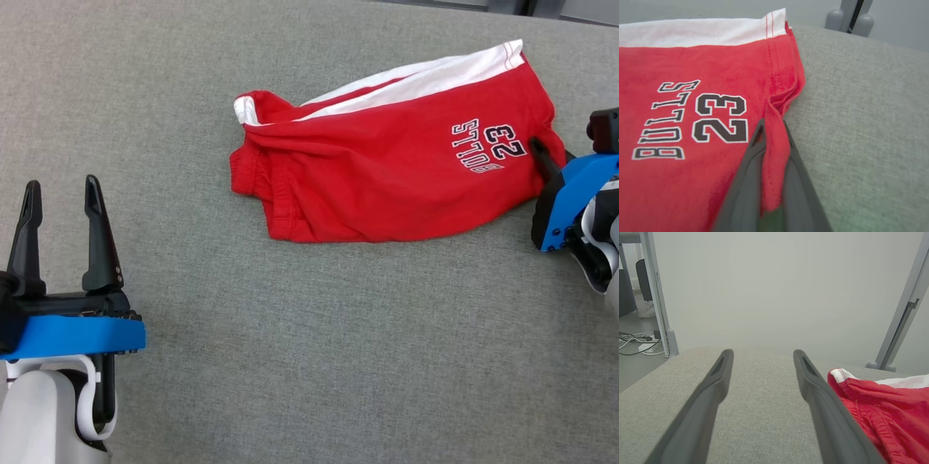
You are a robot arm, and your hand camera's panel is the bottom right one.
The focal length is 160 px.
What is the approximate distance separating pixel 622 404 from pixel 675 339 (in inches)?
27.80

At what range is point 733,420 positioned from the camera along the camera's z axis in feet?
0.73

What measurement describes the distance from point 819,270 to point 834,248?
8.2 centimetres

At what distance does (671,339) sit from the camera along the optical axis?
33.99 inches

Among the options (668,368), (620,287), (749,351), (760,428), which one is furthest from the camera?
(620,287)

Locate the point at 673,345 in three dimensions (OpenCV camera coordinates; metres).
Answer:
(-0.575, -0.014, 0.879)

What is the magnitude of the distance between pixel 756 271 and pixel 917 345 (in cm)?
67.8

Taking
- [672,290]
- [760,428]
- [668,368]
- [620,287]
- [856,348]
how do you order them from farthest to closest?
[620,287]
[672,290]
[856,348]
[668,368]
[760,428]

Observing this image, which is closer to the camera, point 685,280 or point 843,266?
point 843,266

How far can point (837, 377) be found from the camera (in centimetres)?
23.5

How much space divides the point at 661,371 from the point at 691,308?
0.50m

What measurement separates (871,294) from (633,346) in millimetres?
1604

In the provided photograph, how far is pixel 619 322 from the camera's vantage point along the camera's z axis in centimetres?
153.2

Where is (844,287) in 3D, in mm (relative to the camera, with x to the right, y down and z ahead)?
(252, -219, 565)

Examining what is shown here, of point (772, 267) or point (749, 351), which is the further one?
point (772, 267)

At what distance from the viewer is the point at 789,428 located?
0.711ft

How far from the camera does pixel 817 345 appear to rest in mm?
686

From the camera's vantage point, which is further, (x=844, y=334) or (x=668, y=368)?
(x=844, y=334)

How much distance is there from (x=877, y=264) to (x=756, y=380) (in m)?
0.55

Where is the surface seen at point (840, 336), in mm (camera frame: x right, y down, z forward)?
(269, -48, 646)

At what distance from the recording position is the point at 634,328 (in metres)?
1.42

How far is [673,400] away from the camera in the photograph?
24.8cm

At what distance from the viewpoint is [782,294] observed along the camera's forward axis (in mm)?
620
